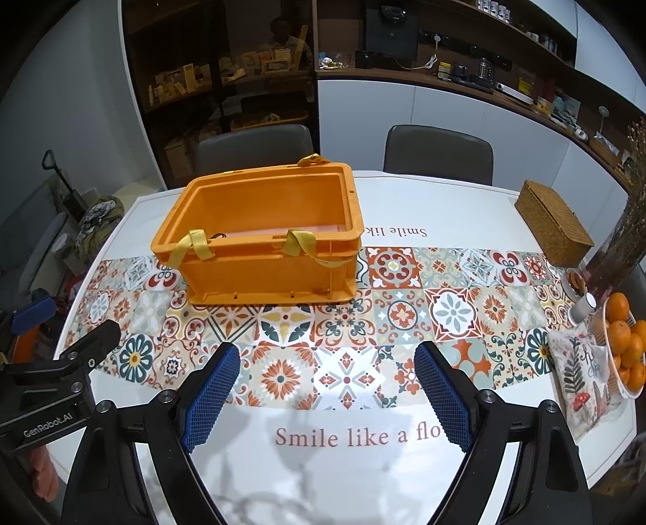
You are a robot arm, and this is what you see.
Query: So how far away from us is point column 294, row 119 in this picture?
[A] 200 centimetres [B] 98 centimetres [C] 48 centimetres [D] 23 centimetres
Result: B
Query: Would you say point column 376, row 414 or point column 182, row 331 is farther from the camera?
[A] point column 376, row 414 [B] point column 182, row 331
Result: B
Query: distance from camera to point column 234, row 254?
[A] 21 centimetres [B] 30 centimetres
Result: B
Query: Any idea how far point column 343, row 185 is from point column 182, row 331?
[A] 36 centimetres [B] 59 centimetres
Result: A
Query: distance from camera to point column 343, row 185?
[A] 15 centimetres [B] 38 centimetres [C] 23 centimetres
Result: B
